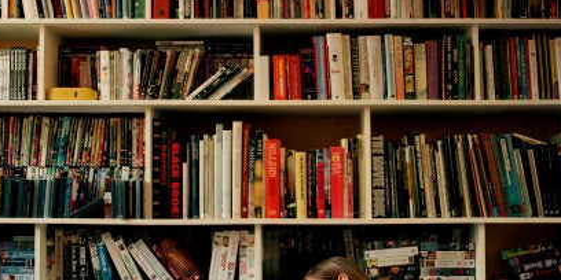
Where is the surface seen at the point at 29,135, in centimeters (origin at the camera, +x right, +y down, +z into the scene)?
(-98, -2, 298)

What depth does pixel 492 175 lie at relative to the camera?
2821mm

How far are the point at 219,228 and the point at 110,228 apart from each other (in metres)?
0.42

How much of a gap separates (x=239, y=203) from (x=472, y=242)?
894mm

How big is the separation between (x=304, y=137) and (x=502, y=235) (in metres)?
0.90

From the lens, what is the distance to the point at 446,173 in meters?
2.82

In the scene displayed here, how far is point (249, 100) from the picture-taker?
2.79m

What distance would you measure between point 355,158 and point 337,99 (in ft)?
0.76

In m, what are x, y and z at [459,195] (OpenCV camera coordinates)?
(0.66, 0.21, 2.81)

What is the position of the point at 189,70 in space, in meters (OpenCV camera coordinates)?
(-0.35, -0.26, 2.90)

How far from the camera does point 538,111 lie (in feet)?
9.89

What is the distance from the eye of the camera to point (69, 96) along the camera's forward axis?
282 centimetres

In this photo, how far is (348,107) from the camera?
9.33ft

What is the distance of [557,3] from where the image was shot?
2851 millimetres

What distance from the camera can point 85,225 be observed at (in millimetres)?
2918

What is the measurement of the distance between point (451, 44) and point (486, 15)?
0.18 metres

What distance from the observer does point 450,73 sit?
2831mm

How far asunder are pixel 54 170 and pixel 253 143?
80 cm
